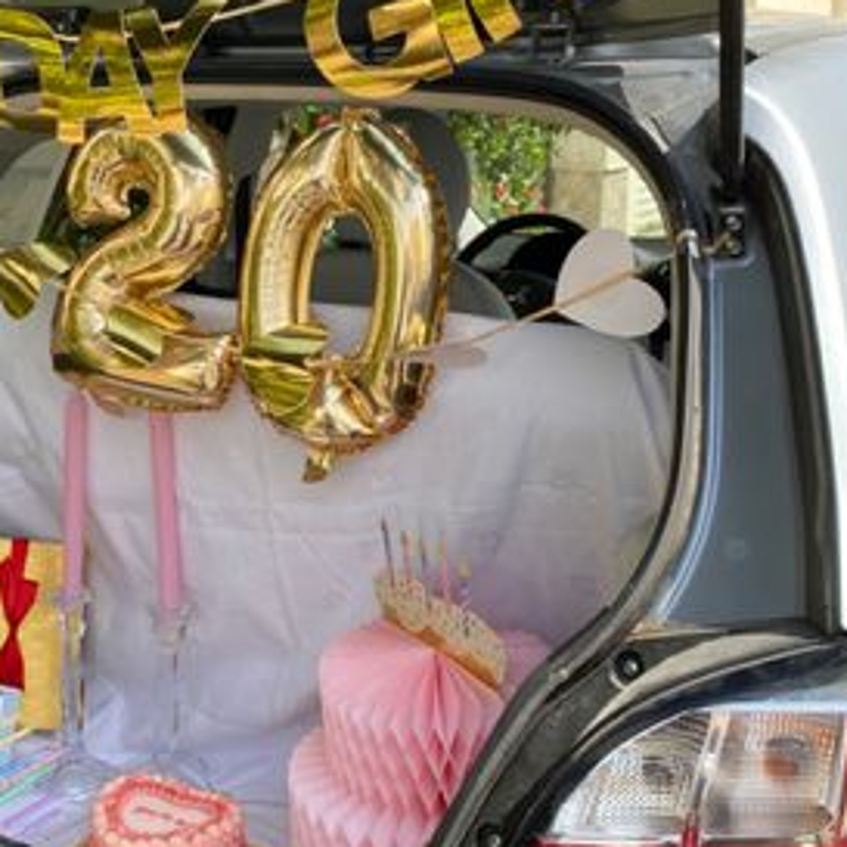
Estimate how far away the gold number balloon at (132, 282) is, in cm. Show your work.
Opposite edges: (132, 129), (145, 409)
Actual size ≈ 33.9 cm
Size in the image = √((145 − 132)² + (409 − 129)²) = 280 px
Focal length ≈ 1600 px
Depth = focal length × actual size / size in the image = 1600 × 33.9 / 280 = 193.7 cm
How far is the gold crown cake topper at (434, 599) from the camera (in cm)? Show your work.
Opposite edges: (381, 524), (502, 693)
Actual size ≈ 21.1 cm
Size in the image = √((502 − 381)² + (693 − 524)²) = 208 px
Depth = focal length × actual size / size in the image = 1600 × 21.1 / 208 = 162.3 cm
